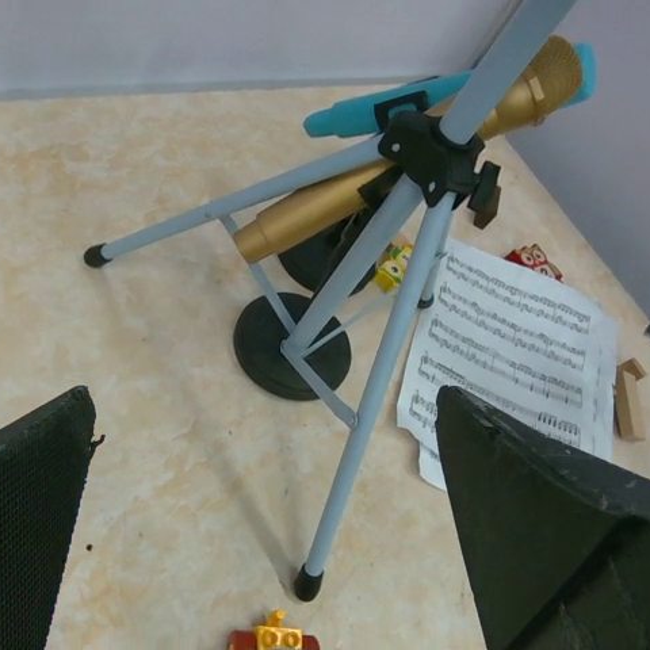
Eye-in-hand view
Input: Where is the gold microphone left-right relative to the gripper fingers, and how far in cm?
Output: Right: 16.1cm
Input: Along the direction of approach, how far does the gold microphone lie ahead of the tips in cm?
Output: About 23.8cm
